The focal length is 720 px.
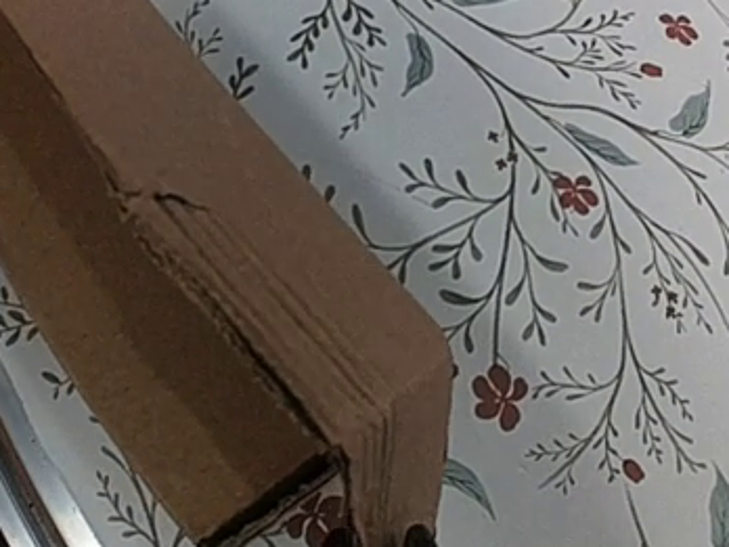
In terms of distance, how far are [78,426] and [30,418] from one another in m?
0.016

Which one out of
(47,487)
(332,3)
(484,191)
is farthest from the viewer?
(332,3)

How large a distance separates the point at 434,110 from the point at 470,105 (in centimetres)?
1.3

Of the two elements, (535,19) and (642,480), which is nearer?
(642,480)

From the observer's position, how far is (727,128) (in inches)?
9.66

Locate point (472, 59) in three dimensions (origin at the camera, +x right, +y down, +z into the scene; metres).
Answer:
(0.039, -0.076, 0.246)

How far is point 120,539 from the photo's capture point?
0.186 metres

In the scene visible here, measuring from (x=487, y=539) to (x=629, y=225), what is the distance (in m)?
0.112

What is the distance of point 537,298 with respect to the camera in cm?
21.8

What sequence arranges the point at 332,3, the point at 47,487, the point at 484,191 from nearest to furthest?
1. the point at 47,487
2. the point at 484,191
3. the point at 332,3

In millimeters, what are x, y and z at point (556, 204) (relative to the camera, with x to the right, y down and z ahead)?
(63, -22, 229)

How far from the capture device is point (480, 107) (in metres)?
0.239

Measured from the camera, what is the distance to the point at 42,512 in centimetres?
20.2

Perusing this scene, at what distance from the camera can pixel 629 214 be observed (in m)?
0.230

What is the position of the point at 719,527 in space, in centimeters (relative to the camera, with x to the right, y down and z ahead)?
(11.1, 8.3, 19.8)

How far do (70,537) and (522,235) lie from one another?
170 mm

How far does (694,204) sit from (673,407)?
0.073m

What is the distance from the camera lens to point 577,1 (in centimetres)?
25.9

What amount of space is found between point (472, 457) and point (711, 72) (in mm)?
177

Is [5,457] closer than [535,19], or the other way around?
[5,457]

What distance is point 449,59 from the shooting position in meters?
0.245

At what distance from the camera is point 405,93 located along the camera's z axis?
239 mm
